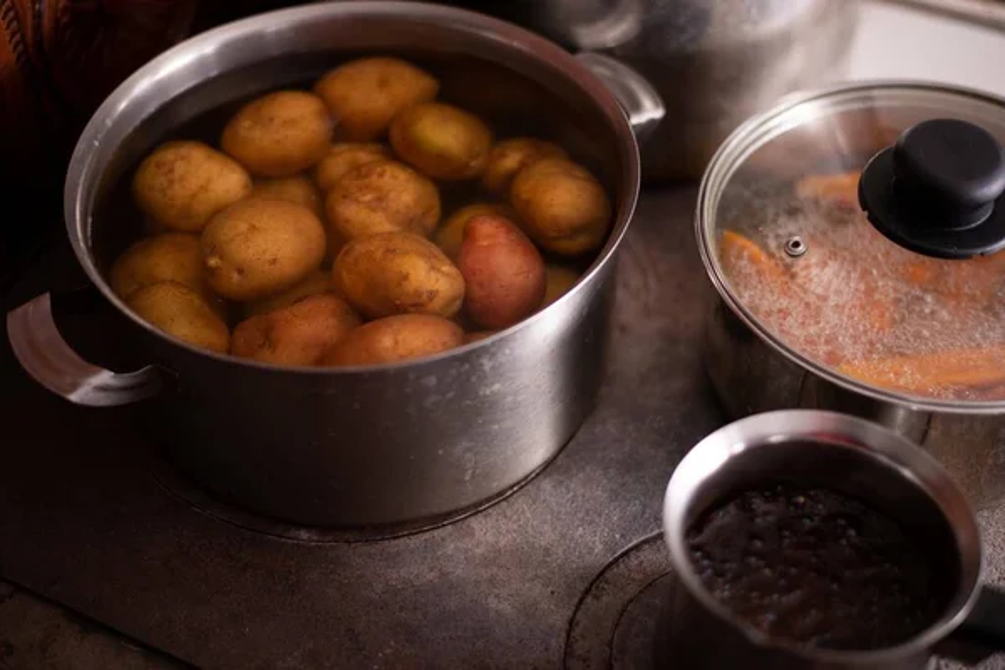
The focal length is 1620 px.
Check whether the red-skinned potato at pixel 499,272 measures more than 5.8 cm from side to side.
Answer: No.
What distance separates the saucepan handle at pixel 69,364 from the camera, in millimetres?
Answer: Roughly 768 mm.
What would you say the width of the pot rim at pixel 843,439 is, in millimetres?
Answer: Roughly 143 mm.
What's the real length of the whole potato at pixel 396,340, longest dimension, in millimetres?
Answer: Roughly 69 mm.
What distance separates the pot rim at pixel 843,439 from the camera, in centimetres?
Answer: Roughly 72.6 cm.
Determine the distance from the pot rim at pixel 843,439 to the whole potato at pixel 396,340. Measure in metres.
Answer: Roughly 0.213 m.
